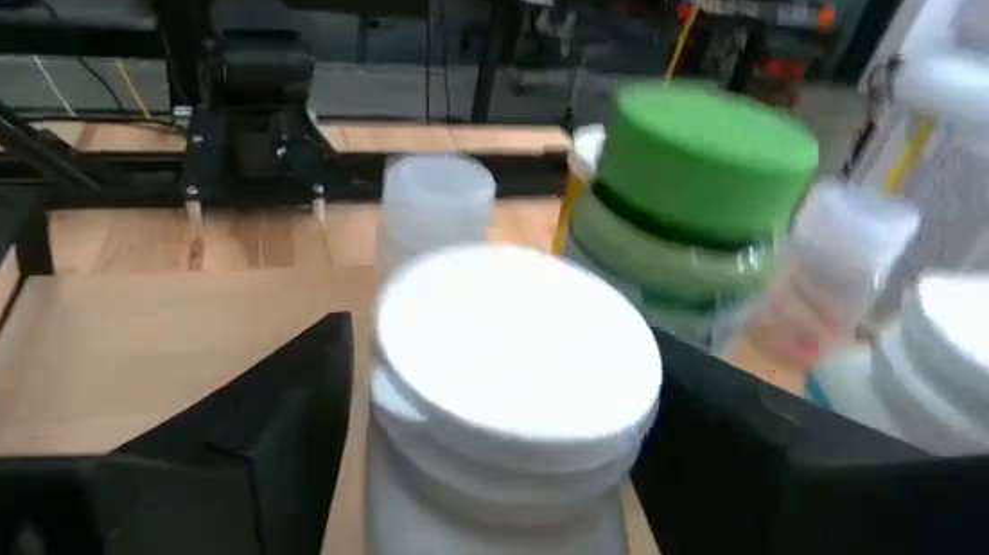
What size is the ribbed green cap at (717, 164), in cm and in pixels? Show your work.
Real span ≈ 4.0 cm
Opposite edges: (611, 134), (804, 189)
Span in the image = √((804 - 611)² + (189 - 134)²) = 201 px
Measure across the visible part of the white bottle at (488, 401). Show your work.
Real span ≈ 3.4 cm
Opposite edges: (371, 398), (655, 406)
Span in the image = √((655 - 371)² + (406 - 398)²) = 284 px
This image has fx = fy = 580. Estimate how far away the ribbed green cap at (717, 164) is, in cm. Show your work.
Distance = focal length · real span / span in the image = 580 · 4.0 / 201 = 11.5 cm
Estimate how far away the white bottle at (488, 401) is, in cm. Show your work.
Distance = focal length · real span / span in the image = 580 · 3.4 / 284 = 6.9 cm
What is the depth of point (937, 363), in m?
0.093
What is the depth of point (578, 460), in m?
0.065
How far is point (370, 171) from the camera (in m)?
0.577
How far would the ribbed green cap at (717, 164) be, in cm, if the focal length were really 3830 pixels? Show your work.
Distance = focal length · real span / span in the image = 3830 · 4.0 / 201 = 76.2 cm
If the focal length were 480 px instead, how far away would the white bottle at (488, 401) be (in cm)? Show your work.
Distance = focal length · real span / span in the image = 480 · 3.4 / 284 = 5.7 cm
